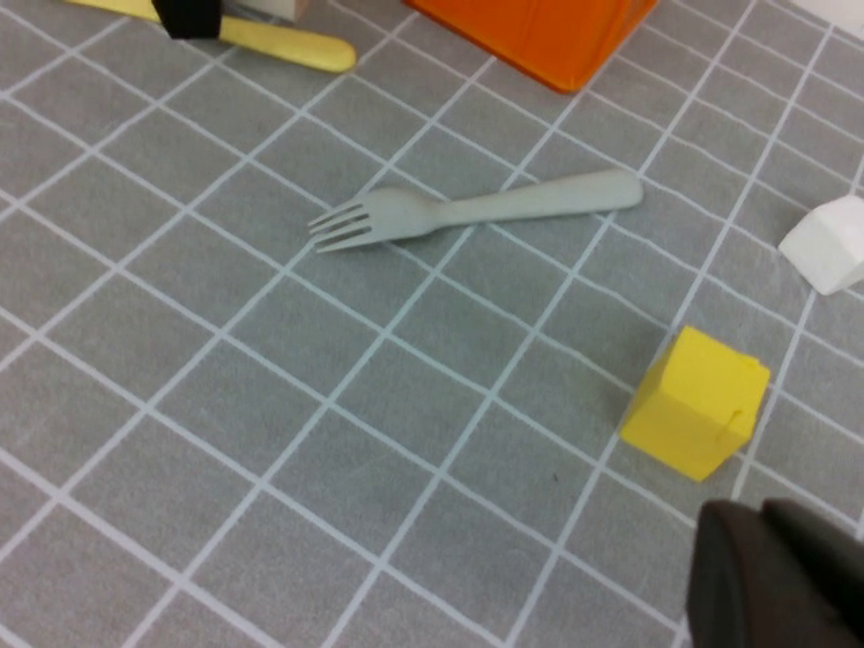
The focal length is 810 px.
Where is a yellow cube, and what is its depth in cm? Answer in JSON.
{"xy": [695, 402], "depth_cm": 28.4}
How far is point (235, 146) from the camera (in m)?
0.352
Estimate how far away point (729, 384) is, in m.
0.291
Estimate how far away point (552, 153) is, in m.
0.390
